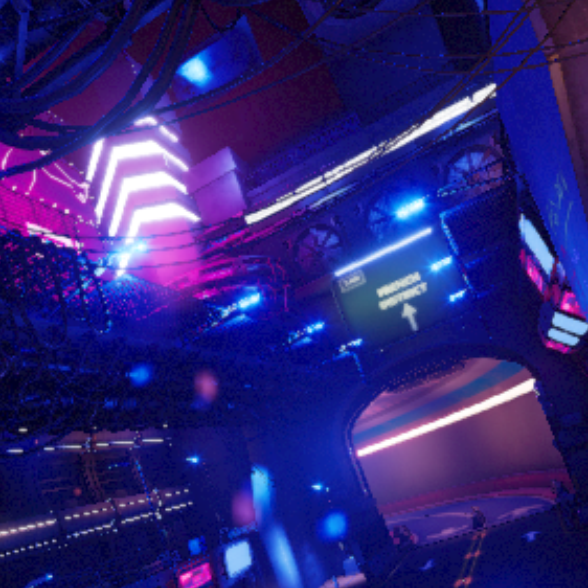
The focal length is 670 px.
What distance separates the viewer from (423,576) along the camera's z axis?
33.3 m

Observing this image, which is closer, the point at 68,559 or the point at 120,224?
the point at 68,559

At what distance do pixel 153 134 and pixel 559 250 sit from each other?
4015 centimetres

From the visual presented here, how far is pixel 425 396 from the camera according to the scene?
67.0 metres

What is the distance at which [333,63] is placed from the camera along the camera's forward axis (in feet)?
192

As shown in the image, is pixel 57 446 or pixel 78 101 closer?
pixel 57 446

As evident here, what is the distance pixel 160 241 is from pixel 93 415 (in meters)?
29.3

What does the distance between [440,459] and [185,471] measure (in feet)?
118

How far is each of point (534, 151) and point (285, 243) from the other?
1377 inches

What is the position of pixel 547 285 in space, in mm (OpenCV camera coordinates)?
(7632, 16, 22014)

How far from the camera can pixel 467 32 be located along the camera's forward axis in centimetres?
6140

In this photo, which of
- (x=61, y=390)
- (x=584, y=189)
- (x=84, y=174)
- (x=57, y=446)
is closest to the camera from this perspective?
(x=584, y=189)

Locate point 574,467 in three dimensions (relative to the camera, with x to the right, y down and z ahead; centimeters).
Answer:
(1576, 1012, 3858)

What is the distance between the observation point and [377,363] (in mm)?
43477

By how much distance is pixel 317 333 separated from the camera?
45.1m

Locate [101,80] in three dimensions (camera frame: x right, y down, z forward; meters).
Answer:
(-14.37, -14.95, 52.20)

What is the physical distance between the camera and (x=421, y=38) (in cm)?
5701

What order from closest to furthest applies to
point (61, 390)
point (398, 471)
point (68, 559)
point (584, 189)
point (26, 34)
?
point (26, 34) → point (584, 189) → point (61, 390) → point (68, 559) → point (398, 471)

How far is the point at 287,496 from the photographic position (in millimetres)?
40580

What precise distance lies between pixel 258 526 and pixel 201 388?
14946 millimetres

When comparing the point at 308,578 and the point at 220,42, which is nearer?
the point at 308,578

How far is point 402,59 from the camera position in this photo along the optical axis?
5735 centimetres

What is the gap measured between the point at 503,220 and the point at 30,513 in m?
24.2
